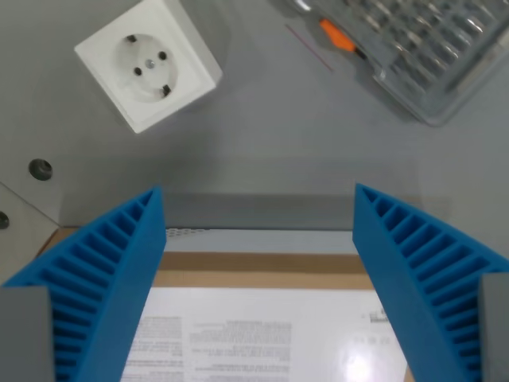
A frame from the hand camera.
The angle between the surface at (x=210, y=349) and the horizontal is 1 degree.
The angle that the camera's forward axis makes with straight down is 24 degrees.
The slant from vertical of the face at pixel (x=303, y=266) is 2 degrees.
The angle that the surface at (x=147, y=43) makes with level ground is 10 degrees.
